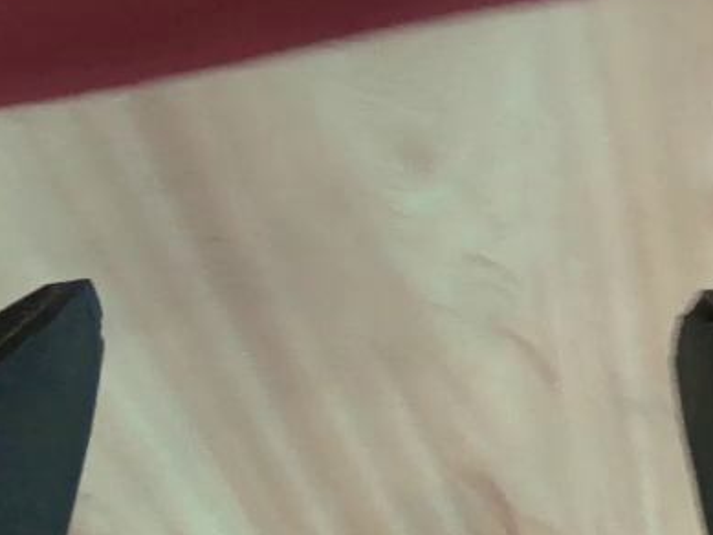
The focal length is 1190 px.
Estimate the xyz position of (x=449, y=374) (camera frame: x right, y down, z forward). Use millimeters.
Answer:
(23, 25, 288)

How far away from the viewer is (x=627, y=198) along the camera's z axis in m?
0.278

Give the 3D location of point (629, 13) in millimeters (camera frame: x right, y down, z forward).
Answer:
(59, -54, 248)

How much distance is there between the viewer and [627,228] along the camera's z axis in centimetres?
28.4

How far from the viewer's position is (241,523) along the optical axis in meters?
0.288

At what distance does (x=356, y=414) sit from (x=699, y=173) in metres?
0.101

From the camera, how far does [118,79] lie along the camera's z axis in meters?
0.211

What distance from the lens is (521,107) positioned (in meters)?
0.251

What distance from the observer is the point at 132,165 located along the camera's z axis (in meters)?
0.222

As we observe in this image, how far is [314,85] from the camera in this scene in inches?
8.96

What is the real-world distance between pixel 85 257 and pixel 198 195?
0.025 metres

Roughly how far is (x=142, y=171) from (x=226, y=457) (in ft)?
0.261

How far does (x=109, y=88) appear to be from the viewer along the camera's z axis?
0.691 ft

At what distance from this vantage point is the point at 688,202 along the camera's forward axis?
287 mm

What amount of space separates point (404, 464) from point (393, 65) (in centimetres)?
11.1

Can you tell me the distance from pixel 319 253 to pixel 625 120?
0.076 meters

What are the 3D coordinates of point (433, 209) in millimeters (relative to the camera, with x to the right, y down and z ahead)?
(17, -13, 257)
